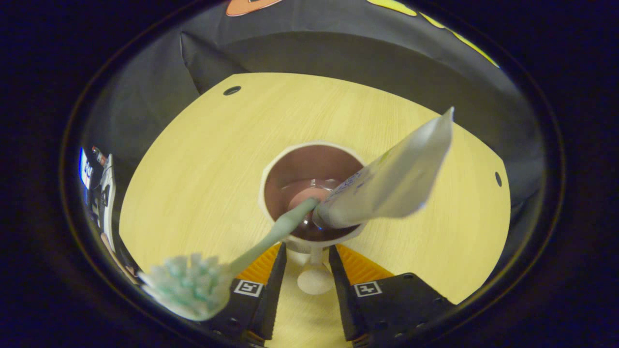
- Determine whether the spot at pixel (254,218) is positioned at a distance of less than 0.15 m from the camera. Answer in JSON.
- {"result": false}
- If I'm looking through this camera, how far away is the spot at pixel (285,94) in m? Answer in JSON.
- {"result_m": 0.329}
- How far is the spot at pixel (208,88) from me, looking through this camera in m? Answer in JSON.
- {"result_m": 0.489}
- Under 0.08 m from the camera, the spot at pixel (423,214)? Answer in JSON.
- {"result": false}
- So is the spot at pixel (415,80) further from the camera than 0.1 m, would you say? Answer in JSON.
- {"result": true}
